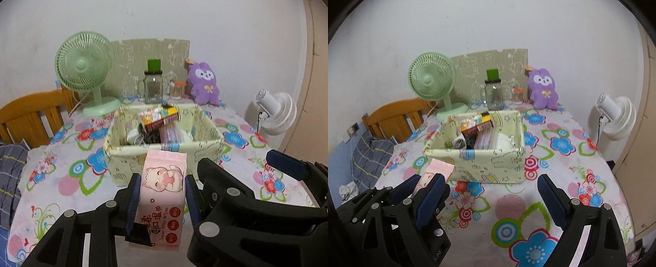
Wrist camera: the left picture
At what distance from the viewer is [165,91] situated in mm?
691

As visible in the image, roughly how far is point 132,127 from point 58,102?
1.753ft

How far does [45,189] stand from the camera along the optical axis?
21.9cm

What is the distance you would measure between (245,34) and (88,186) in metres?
0.956

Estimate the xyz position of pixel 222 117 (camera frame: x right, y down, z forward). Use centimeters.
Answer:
(22.3, -6.5, 50.8)

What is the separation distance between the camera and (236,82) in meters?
0.720

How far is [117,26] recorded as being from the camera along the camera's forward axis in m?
0.478

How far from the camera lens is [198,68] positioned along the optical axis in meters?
0.598

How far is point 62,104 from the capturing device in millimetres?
607

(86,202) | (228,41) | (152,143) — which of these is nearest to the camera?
(86,202)

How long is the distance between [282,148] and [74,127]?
159.9 centimetres

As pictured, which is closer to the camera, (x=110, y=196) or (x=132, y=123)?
(x=110, y=196)

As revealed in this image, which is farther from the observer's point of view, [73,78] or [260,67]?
[260,67]

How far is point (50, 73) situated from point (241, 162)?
88.3 cm

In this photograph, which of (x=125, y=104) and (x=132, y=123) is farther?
(x=125, y=104)

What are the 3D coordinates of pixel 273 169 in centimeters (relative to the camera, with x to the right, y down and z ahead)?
(28.6, 9.0, 27.9)

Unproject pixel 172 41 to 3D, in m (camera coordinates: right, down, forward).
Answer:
(0.041, -0.429, 0.564)

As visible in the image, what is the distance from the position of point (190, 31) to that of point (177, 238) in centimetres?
73.6

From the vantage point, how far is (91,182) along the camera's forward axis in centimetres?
25.7

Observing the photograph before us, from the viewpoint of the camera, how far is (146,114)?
0.284 metres

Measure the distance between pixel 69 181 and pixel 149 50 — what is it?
598 mm

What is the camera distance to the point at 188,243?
165mm

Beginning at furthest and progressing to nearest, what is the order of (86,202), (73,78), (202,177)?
(73,78) → (86,202) → (202,177)
